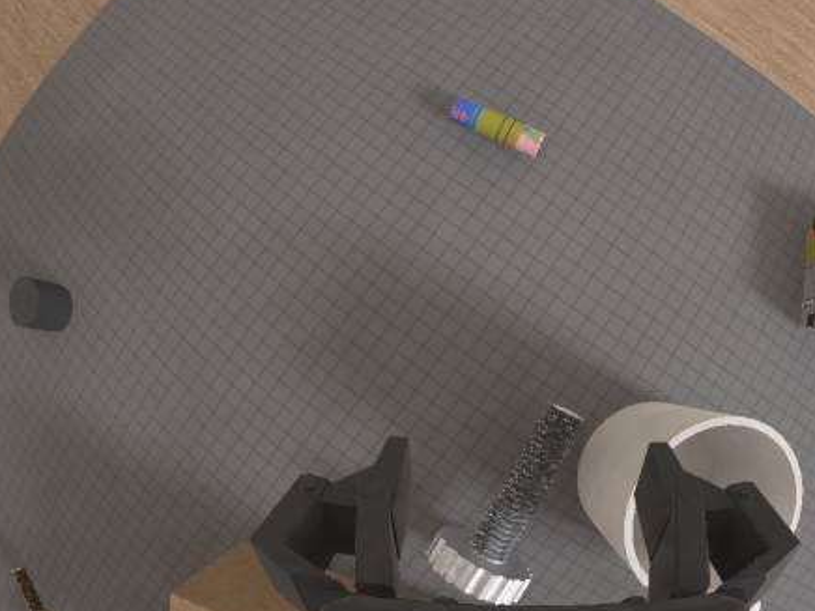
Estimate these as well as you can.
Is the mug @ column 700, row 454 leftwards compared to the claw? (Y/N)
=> N.
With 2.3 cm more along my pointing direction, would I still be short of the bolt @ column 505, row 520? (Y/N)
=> Y.
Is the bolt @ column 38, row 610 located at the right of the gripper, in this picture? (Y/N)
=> N.
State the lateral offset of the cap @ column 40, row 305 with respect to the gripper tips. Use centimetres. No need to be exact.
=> Left 27 cm.
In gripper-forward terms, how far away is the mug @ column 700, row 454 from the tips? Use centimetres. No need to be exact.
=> 8 cm.
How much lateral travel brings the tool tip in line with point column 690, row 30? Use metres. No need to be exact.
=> Right 0.11 m.
